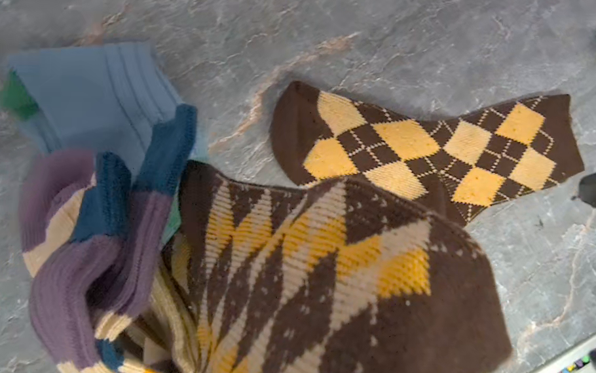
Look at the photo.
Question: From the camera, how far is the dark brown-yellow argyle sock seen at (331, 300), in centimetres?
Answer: About 8.8 cm

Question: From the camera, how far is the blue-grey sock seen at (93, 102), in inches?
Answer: About 11.9 in

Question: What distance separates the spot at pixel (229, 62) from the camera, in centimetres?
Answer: About 33.6 cm

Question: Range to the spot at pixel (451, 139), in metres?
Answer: About 0.344 m

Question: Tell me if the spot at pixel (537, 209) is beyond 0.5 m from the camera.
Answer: No

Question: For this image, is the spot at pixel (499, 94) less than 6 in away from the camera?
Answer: No

